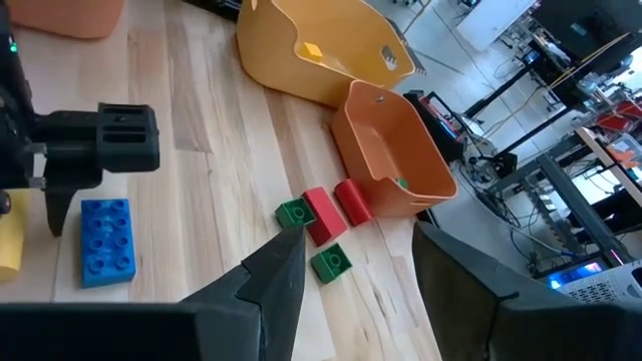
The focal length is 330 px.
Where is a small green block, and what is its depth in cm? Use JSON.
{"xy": [331, 262], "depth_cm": 34.7}
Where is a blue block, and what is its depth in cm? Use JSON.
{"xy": [107, 240], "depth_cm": 24.2}
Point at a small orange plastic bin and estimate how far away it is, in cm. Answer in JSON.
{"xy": [386, 145], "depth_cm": 57.6}
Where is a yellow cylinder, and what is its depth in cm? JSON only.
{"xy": [14, 220], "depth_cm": 21.9}
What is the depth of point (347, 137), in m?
0.473
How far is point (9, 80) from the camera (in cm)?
15.6
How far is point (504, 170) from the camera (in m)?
3.227
